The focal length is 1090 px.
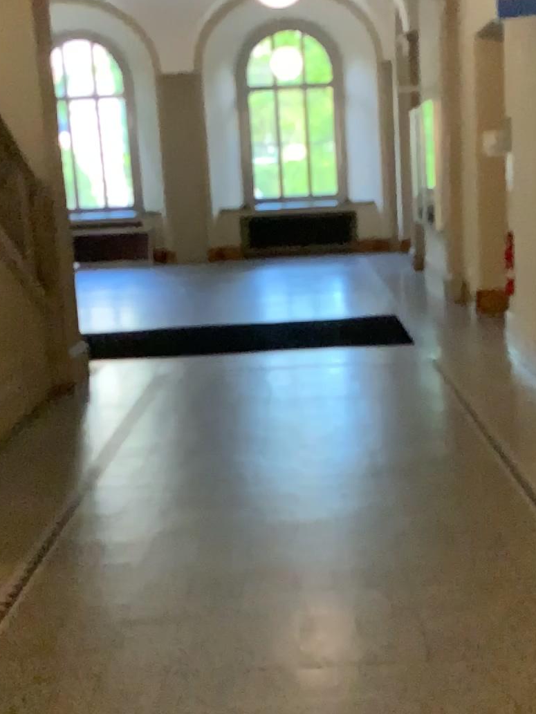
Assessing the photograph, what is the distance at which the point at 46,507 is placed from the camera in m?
5.03

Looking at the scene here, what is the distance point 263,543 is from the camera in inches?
171

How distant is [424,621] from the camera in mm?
3507

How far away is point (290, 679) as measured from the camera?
3188mm

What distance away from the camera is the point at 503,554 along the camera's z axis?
4.03m

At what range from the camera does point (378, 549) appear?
13.7ft

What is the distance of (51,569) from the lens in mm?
4229

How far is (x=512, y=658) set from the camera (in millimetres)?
3216
